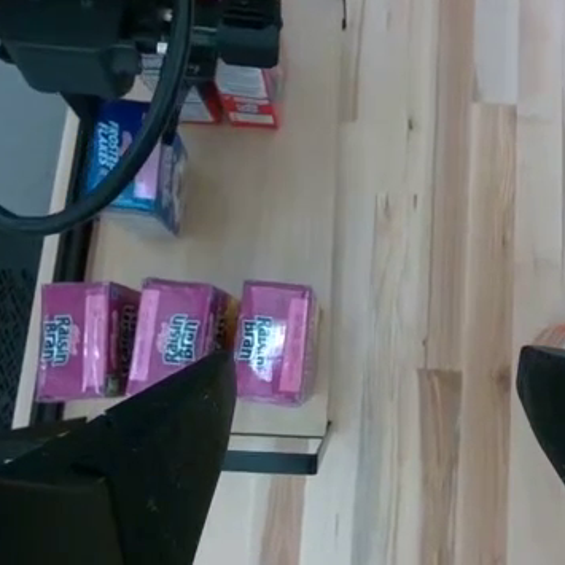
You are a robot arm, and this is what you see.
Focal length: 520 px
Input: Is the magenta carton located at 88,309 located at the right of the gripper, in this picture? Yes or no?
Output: No.
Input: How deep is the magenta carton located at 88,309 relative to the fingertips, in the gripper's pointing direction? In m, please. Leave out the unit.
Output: 0.198
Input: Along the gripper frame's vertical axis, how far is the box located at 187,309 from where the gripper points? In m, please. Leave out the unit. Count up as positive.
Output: -0.068
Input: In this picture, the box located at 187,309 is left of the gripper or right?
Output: left
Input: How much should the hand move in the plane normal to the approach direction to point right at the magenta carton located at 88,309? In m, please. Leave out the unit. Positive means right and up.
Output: -0.160, -0.069
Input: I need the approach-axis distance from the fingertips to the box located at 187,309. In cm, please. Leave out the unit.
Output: 19.7
